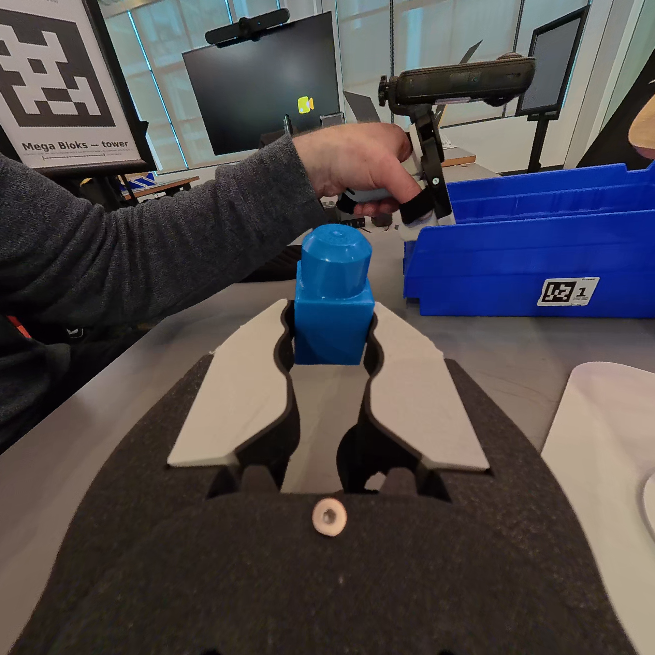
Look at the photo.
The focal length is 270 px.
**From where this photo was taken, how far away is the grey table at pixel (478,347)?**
25.8cm

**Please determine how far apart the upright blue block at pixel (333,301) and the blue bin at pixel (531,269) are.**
23.6cm

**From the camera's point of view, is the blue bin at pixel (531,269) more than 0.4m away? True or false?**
False

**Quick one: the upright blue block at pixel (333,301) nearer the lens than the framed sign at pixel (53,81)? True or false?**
True

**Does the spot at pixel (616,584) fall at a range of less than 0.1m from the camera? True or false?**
False

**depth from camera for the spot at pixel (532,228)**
22.6cm

